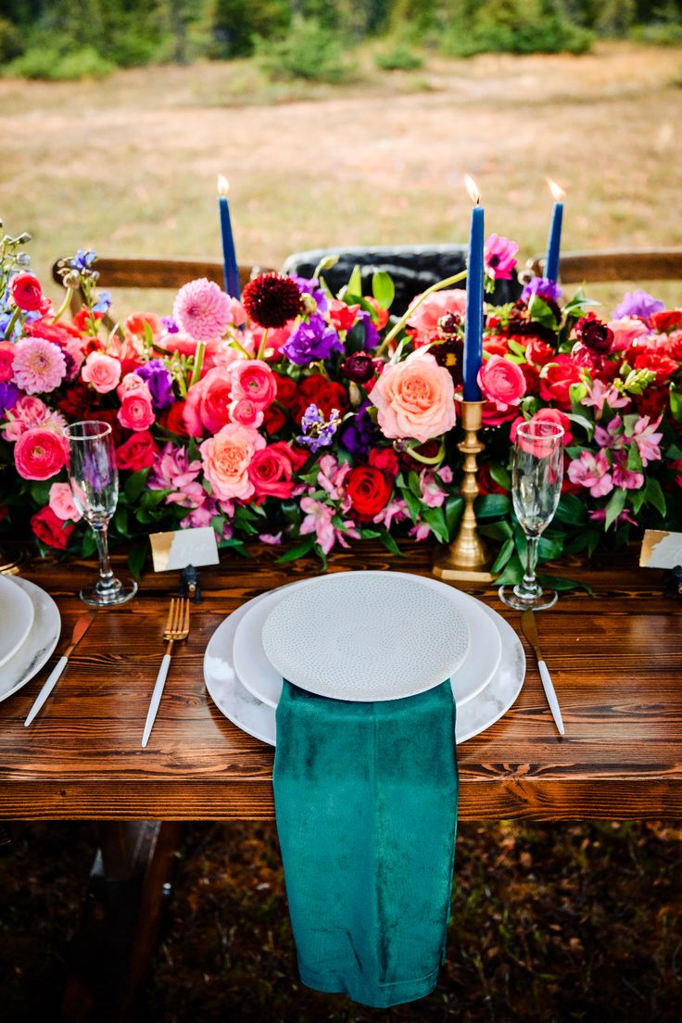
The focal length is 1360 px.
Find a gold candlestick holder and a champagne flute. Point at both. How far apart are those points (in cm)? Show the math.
Gold candlestick holder: at (466, 538), depth ≈ 160.6 cm
Champagne flute: at (534, 503), depth ≈ 147.9 cm
Offset in the image plane ≈ 7.4 cm
Depth offset = 160.6 - 147.9 = 12.7 cm
Straight-line distance = √(offset in the image plane² + depth offset²) = √(7.4² + 12.7²) = 14.7 cm
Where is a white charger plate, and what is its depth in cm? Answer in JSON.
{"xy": [265, 716], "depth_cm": 135.2}
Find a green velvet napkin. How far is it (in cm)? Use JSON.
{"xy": [368, 838], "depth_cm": 129.8}
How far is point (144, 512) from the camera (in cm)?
161.0
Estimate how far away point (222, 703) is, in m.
1.371
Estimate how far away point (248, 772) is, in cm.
130.8
